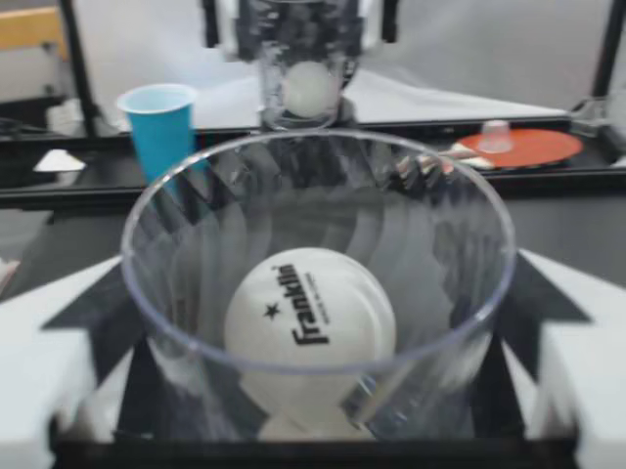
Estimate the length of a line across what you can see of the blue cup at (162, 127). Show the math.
Real size ≈ 7.5 cm
Edge pixels: (133, 139), (191, 116)
Apparent size = √((191 − 133)² + (139 − 116)²) = 62 px
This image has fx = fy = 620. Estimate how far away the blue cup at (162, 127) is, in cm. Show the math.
Distance from the camera = focal length × real size ÷ apparent size = 620 × 7.5 ÷ 62 = 75.0 cm
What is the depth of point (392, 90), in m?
1.039
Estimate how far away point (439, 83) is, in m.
1.046
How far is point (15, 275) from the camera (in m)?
0.641
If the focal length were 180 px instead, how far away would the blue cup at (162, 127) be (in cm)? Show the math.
Distance from the camera = focal length × real size ÷ apparent size = 180 × 7.5 ÷ 62 = 21.8 cm
